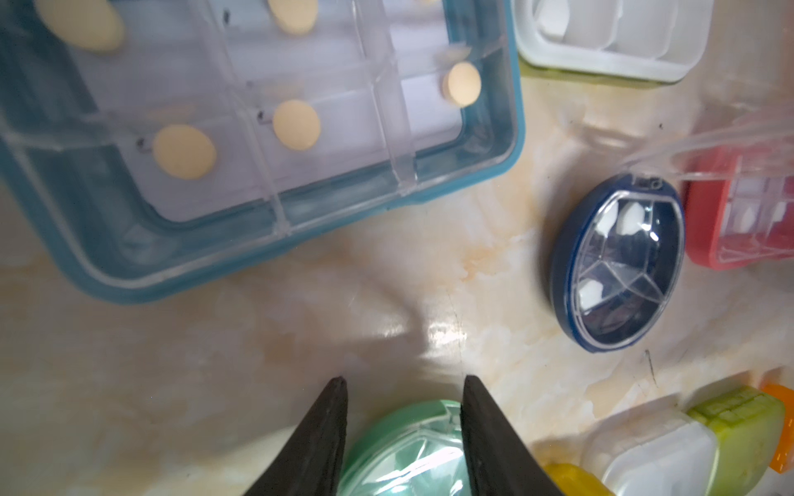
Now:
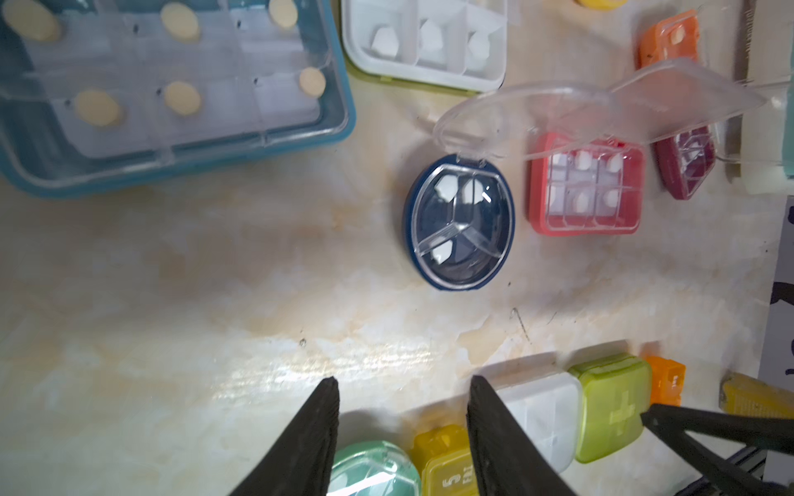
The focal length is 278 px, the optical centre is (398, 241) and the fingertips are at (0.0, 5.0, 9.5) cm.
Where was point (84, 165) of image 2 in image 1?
[172, 245]
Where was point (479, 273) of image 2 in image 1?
[634, 325]
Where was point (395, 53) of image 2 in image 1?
[564, 32]
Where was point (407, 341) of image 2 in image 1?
[534, 401]
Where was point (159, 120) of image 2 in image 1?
[265, 160]
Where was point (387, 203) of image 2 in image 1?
[527, 240]
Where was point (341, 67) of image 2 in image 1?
[515, 64]
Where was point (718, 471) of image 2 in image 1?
out of view
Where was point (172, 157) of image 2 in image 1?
[290, 223]
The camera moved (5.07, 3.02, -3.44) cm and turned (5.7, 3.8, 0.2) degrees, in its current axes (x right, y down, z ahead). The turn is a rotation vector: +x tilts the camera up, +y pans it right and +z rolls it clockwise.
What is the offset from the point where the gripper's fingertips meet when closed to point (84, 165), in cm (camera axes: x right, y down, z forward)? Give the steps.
Match in image 1: (172, 245)
Lens distortion: small
With the camera's turn undone = (172, 245) rotated by (-5.7, -3.8, -0.2) degrees = (138, 275)
Disparity in y = 275 - 165 = 110 px
Pixels from centre = 275 - 241 = 34 px
Depth = (focal length * move down - pixels from centre * move ahead) / disparity = (278 * 3.02 - 34 * (-3.44)) / 110 = (839.56 - (-116.96)) / 110 = 956.52 / 110 = 8.7 cm
Right of the camera ~ -9.9 cm
Down from the camera ~ -2.2 cm
Offset = (right, down, depth) - fingertips = (-9.9, -2.2, 8.7) - (0.0, 5.0, 9.5) = (-9.9, -7.2, -0.8) cm
Would the fingertips close on that exact spot? no
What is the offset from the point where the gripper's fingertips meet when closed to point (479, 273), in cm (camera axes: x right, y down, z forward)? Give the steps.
Match in image 1: (634, 325)
Lens distortion: small
With the camera's turn undone = (634, 325) rotated by (-5.7, -3.8, -0.2) degrees = (612, 350)
Disparity in x = 612 - 479 = 133 px
Pixels from centre = 612 - 398 = 214 px
Depth = (focal length * move right - pixels from centre * move ahead) / disparity = (278 * 5.07 - 214 * (-3.44)) / 133 = (1409.46 - (-736.16)) / 133 = 2145.62 / 133 = 16.1 cm
Right of the camera = (x - centre x) * depth / focal length = (479 - 398) * 16.1 / 278 = 4.7 cm
Down from the camera = (y - centre y) * depth / focal length = (273 - 241) * 16.1 / 278 = 1.9 cm
Offset = (right, down, depth) - fingertips = (4.7, 1.9, 16.1) - (0.0, 5.0, 9.5) = (4.7, -3.1, 6.6) cm
Would the fingertips close on that exact spot? no
